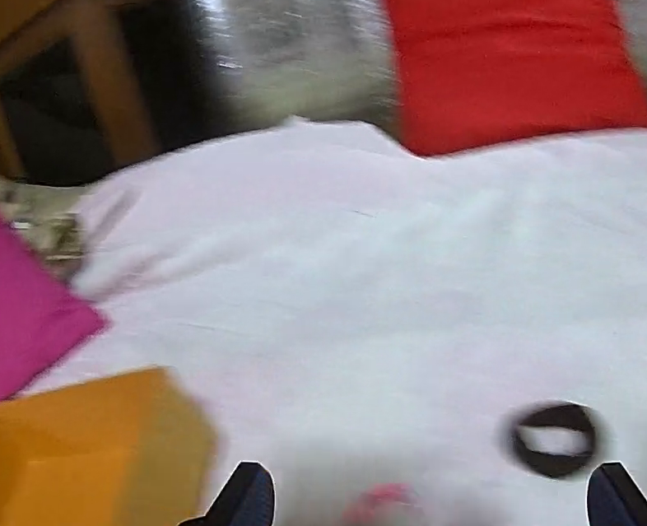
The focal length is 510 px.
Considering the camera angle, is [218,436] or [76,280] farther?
[76,280]

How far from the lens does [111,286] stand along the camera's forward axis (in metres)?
0.60

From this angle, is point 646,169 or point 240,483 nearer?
point 240,483

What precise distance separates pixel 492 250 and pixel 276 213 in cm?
26.7

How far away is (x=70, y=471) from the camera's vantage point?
31.2 centimetres

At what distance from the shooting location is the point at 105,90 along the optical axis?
84.3 cm

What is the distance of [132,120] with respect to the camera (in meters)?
0.88

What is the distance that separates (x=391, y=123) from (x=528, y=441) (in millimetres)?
862

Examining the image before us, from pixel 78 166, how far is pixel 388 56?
646 millimetres

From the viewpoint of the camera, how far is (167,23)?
94.8 centimetres

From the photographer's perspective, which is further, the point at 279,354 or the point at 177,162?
the point at 177,162

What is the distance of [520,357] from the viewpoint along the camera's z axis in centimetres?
27.4

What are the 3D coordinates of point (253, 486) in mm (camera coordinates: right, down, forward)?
(-16, 47, 101)

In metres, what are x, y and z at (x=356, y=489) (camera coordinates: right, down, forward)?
(0.014, 0.113, 0.237)

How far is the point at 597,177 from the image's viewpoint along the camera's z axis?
45.2cm

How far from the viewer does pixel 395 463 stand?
242 mm

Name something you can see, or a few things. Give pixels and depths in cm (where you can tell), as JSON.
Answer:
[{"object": "red cushion", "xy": [509, 51], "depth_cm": 70.6}, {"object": "orange box", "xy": [48, 513], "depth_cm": 28.4}, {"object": "shiny chain", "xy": [382, 506]}, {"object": "white cloth", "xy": [509, 283], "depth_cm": 34.0}, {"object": "black ring-shaped band", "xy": [551, 439]}]

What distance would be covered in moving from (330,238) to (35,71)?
0.77 metres
